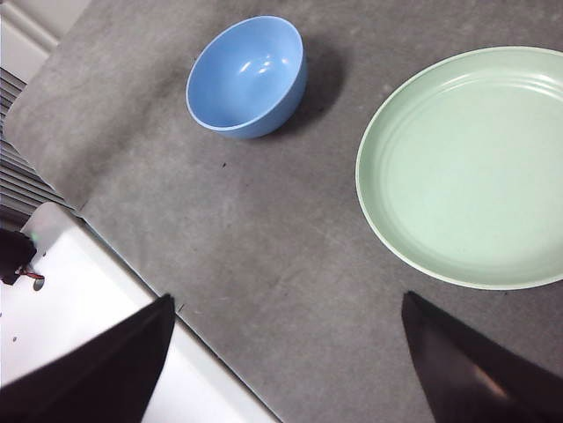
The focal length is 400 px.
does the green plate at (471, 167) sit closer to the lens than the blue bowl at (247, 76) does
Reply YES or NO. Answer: YES.
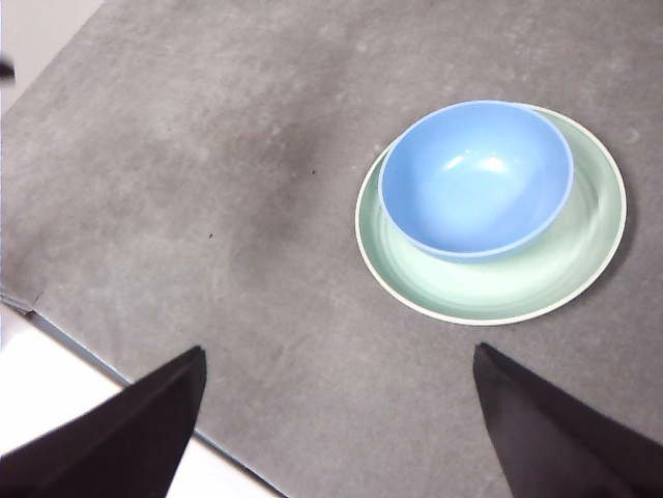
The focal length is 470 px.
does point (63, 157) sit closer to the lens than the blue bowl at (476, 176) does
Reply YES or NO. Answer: NO.
